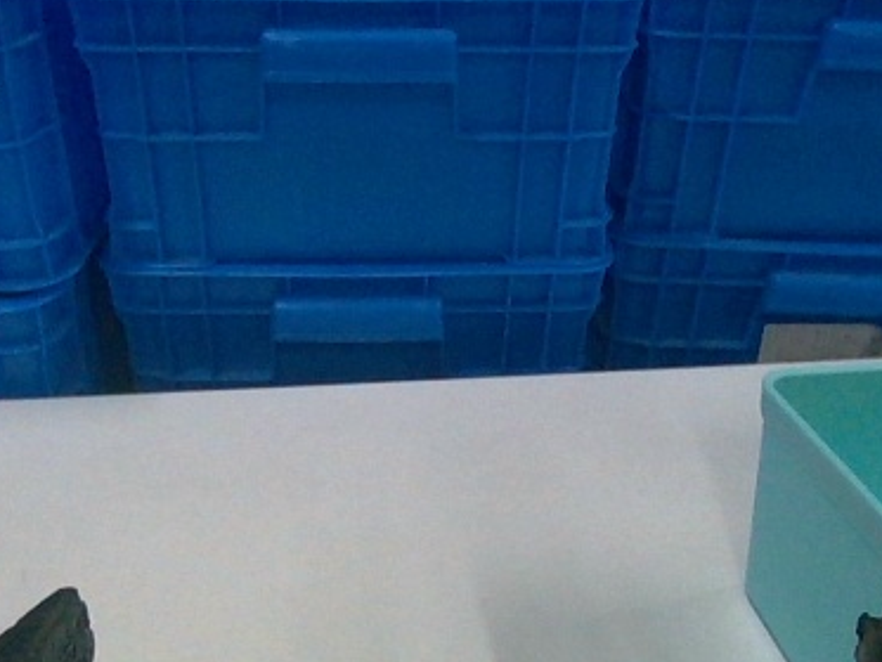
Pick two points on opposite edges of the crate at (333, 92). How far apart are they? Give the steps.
Physical size: about 28.6 cm
Opposite edges: (95, 92), (615, 92)
Size in pixels = 615 - 95 = 520 px
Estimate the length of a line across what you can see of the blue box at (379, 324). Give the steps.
Physical size: about 28.8 cm
Opposite edges: (127, 327), (588, 322)
Size in pixels = sqrt((588 - 127)^2 + (327 - 322)^2) = 461 px
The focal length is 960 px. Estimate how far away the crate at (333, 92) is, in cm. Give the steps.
Distance = focal length * physical size / size in pixels = 960 * 28.6 / 520 = 52.8 cm
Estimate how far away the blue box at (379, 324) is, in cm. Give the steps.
Distance = focal length * physical size / size in pixels = 960 * 28.8 / 461 = 60.0 cm
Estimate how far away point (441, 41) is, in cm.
49.4
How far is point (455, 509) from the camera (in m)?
0.46
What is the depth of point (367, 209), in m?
0.56
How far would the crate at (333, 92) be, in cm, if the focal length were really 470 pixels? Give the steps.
Distance = focal length * physical size / size in pixels = 470 * 28.6 / 520 = 25.9 cm
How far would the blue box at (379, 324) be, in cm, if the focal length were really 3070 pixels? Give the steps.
Distance = focal length * physical size / size in pixels = 3070 * 28.8 / 461 = 191.8 cm
